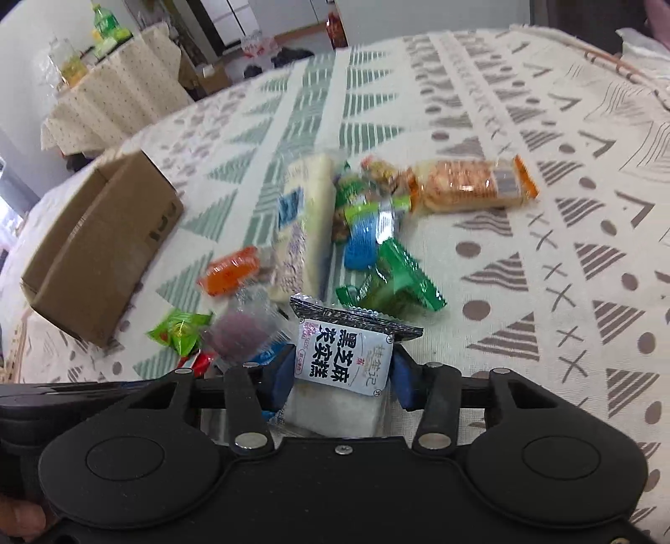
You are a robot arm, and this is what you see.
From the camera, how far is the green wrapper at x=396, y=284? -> ~168 mm
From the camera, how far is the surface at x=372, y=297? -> ~175 mm
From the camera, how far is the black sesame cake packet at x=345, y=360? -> ~120 mm
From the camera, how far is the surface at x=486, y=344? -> ~166 mm
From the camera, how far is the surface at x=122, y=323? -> ~267 mm
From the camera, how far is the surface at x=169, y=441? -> ~50 mm
